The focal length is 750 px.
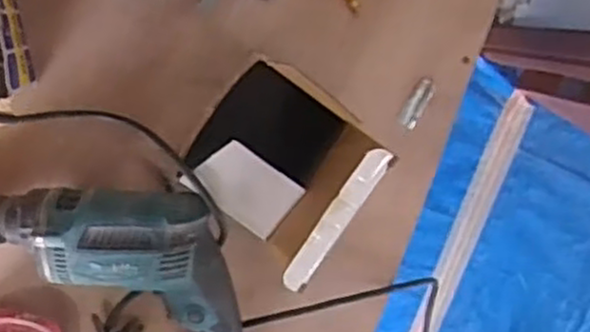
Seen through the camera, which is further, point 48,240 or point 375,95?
point 375,95

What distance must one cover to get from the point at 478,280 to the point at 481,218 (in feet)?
0.385

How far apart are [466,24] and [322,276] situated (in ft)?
0.857

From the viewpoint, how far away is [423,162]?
2.210 feet

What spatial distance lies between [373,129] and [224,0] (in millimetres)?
173

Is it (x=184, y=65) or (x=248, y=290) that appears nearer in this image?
(x=184, y=65)

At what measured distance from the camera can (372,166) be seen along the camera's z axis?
503mm

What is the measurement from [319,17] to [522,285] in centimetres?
96.3

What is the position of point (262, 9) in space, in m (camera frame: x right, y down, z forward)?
(-0.028, -0.134, 0.633)

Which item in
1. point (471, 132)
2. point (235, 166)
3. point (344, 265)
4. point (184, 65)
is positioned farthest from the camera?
point (471, 132)

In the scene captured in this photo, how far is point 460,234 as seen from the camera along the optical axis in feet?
4.620

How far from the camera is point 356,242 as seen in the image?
69.3 centimetres

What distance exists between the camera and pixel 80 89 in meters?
0.626

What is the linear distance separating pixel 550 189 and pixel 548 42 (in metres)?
0.366

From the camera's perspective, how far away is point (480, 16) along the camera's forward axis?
66.0cm

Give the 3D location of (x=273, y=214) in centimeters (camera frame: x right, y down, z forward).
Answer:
(-1.7, 3.8, 59.0)

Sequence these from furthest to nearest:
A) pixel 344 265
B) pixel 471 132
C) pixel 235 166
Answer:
pixel 471 132 → pixel 344 265 → pixel 235 166

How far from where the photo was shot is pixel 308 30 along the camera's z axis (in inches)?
25.43

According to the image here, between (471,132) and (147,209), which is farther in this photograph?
(471,132)

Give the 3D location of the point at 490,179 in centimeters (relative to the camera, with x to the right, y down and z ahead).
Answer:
(35.6, 2.3, 140.2)

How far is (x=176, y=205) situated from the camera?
0.588 meters

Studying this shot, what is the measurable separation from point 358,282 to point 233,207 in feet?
0.570

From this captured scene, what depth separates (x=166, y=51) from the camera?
0.623 metres
